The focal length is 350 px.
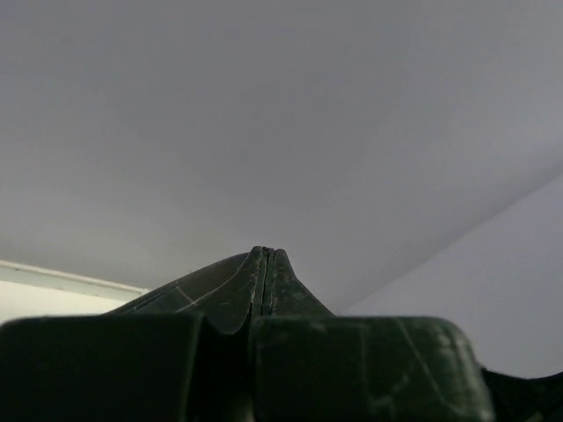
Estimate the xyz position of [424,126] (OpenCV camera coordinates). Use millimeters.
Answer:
(213, -137, 519)

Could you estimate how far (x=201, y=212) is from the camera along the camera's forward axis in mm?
538

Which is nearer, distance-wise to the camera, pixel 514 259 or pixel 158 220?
pixel 158 220

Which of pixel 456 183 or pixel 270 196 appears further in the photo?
pixel 456 183

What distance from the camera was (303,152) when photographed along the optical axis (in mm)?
497

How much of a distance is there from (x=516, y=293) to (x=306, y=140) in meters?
0.583

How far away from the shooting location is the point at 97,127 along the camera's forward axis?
39.3cm

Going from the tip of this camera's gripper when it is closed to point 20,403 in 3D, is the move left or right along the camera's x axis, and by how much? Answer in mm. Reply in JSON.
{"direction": "left", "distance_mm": 17}

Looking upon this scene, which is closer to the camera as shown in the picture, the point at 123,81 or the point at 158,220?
the point at 123,81

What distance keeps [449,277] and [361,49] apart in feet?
2.042

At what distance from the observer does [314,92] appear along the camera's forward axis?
429mm

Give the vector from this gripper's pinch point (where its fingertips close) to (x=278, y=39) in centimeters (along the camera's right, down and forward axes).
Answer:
(0.0, -20.7, 22.0)

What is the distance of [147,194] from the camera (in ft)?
1.595

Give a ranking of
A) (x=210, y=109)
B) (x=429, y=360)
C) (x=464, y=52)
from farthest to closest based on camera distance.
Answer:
(x=464, y=52) → (x=210, y=109) → (x=429, y=360)

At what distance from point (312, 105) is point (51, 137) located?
1.023 ft

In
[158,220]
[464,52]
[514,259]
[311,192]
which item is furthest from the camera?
[514,259]

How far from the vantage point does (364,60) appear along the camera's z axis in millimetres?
414

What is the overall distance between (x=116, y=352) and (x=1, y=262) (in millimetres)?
613

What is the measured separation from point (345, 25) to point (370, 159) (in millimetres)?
218

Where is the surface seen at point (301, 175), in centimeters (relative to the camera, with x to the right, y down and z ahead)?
(2.6, -6.3, 53.2)

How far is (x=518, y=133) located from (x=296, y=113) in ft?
1.367

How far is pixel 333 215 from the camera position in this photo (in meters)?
0.628

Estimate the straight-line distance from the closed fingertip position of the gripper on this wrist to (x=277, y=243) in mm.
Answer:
501

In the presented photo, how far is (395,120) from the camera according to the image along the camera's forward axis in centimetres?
49.6

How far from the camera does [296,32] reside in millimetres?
368

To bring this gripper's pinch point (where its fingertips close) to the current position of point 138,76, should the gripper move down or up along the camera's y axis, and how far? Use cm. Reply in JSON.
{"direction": "up", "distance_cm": 16.4}

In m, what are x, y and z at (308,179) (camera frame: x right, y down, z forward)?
(0.038, -0.057, 0.542)
